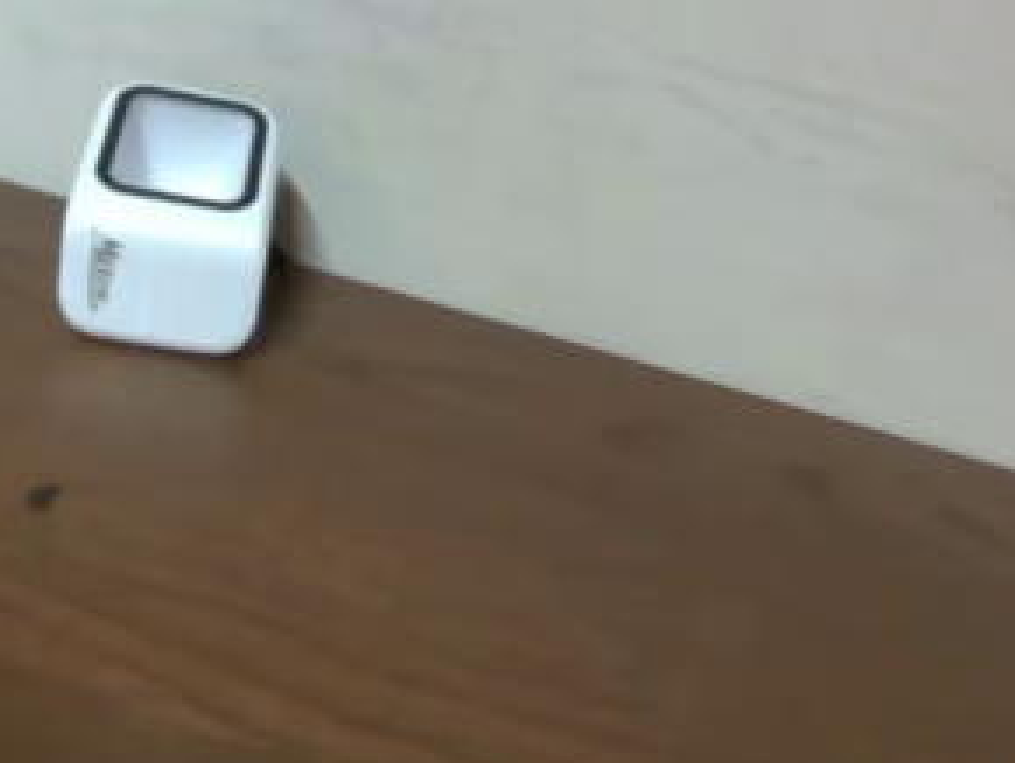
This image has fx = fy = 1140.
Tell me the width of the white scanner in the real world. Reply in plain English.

About 88mm, judging by the image.

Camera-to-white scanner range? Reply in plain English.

About 498mm from the camera.

